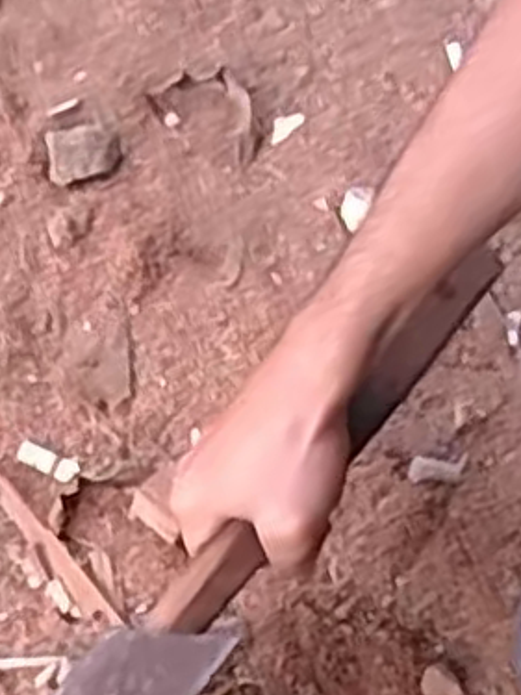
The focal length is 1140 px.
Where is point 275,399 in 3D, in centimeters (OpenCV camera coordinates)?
(0.7, 2.3, 50.7)

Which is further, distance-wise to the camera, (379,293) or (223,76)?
(223,76)

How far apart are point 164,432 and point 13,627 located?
0.453 ft

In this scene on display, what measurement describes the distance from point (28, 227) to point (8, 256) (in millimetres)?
23

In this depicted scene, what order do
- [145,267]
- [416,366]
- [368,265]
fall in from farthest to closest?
[145,267], [416,366], [368,265]

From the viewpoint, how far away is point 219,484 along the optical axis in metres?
0.522

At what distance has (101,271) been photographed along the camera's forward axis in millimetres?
697

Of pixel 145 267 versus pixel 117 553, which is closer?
pixel 117 553

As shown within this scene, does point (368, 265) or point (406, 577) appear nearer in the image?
point (368, 265)

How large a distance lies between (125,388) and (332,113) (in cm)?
23.5

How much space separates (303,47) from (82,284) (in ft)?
0.751

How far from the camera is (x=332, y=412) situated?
0.497 metres

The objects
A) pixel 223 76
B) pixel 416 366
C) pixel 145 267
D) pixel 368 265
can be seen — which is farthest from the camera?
pixel 223 76

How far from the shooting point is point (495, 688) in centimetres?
59.3

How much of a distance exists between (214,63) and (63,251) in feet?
0.557

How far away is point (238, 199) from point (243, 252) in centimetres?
3.9

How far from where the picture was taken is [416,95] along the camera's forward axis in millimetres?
773

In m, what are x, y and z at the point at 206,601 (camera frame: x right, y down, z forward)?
(-0.024, 0.113, 0.499)

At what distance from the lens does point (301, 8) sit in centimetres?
80.8

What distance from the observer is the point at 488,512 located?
63.9 cm

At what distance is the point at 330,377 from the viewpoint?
1.621ft

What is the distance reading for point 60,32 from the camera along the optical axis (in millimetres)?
782

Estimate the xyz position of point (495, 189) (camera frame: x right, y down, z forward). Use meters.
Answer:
(0.096, -0.063, 0.483)
